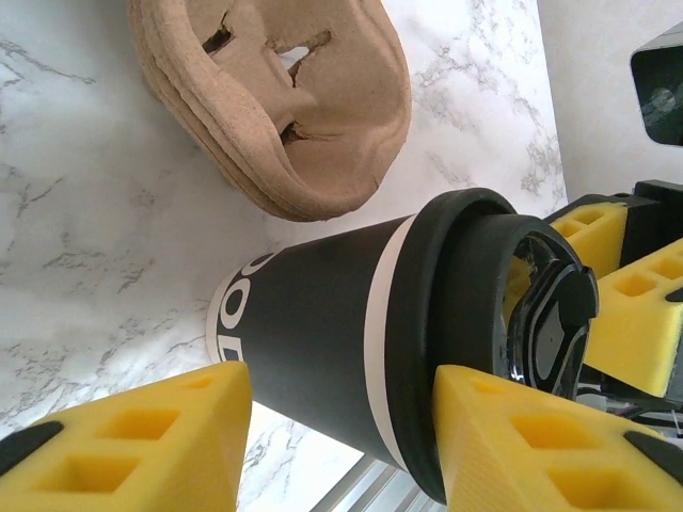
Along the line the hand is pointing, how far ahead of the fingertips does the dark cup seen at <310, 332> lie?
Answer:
0.031 m.
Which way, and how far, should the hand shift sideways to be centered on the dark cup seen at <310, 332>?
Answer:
Left 0.011 m.
